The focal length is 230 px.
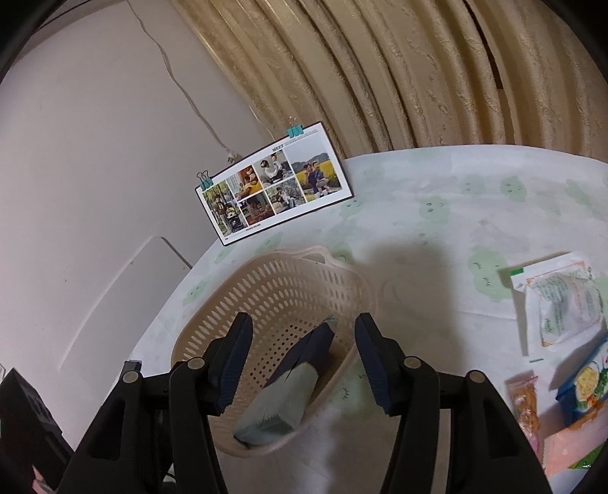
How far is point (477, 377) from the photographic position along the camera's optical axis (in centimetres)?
6.0

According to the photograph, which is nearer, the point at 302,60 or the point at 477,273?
the point at 477,273

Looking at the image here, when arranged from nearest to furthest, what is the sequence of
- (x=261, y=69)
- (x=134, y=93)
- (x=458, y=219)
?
(x=458, y=219) < (x=134, y=93) < (x=261, y=69)

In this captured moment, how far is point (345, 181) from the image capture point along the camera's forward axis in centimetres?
37.5

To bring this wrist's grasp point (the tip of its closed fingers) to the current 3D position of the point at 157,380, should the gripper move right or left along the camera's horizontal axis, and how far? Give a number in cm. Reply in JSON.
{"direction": "left", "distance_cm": 5.5}

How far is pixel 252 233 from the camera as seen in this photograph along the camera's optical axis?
0.458 metres

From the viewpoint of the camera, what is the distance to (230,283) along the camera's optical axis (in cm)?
23.8

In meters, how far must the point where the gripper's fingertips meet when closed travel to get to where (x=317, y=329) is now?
0.059

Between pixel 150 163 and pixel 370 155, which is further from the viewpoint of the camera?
pixel 150 163

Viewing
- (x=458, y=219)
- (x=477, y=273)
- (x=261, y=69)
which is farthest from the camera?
(x=261, y=69)

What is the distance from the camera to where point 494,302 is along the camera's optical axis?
0.153m

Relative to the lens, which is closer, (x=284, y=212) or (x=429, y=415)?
(x=429, y=415)

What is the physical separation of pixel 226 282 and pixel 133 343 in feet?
2.731

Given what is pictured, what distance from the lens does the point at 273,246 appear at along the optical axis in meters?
0.384

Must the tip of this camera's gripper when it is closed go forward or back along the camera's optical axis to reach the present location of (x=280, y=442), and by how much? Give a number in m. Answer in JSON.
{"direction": "back", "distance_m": 0.036}

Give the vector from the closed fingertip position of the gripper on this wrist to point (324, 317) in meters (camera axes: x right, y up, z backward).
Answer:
(0.021, -0.022, -0.098)

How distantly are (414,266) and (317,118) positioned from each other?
806 millimetres

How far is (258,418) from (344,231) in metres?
0.272

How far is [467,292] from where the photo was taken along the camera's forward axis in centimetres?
17.5

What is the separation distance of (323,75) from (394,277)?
0.789m

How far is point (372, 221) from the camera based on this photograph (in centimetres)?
31.6

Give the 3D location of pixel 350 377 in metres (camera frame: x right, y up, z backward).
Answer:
(0.041, -0.102, -0.178)

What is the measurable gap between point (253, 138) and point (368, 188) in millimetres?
874

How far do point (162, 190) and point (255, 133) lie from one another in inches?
21.27

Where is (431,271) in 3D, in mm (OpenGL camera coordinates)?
(131, -14, -212)

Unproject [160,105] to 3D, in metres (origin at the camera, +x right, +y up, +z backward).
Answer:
(-0.594, 0.637, -0.683)

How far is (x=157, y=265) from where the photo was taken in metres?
0.786
